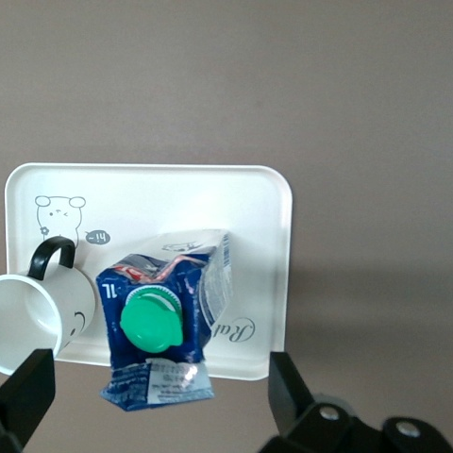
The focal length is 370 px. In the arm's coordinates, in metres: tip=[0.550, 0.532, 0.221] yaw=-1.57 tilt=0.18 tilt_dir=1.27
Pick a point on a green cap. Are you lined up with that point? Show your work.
Green cap: at (152, 316)
Where the gripper would land: (173, 346)
Offset right in the image ≈ -0.011 m
Offset up in the image ≈ 0.014 m
Image right, in the arm's axes = (cos(yaw), sin(yaw)) = (cos(-1.57), sin(-1.57)) = (0.001, -1.000)
Image up, in the arm's axes = (-sin(yaw), cos(yaw)) = (1.000, 0.001)
Move = offset right · image right + offset up · image up = -0.011 · (0.001, -1.000) + 0.014 · (1.000, 0.001) = (0.014, 0.011) m
Target = tip + move = (0.550, 0.532) + (0.014, 0.011) = (0.564, 0.543) m
Length of the move = √(0.014² + 0.011²) = 0.018 m
Lined up (within 0.02 m)? 0.018 < 0.02, so yes
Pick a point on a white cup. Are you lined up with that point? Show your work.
White cup: at (20, 315)
Where the gripper would land: (173, 346)
Offset right in the image ≈ -0.203 m
Offset up in the image ≈ -0.045 m, after correcting for the viewing angle (in raw pixels, the point is above the landing spot)
Image right, in the arm's axes = (cos(yaw), sin(yaw)) = (cos(-1.57), sin(-1.57)) = (0.001, -1.000)
Image up, in the arm's axes = (-sin(yaw), cos(yaw)) = (1.000, 0.001)
Move = offset right · image right + offset up · image up = -0.203 · (0.001, -1.000) + (-0.045) · (1.000, 0.001) = (-0.045, 0.203) m
Target = tip + move = (0.550, 0.532) + (-0.045, 0.203) = (0.505, 0.735) m
Length of the move = √((-0.045)² + 0.203²) = 0.208 m
Lined up (within 0.02 m)? 0.208 ≥ 0.02, so no
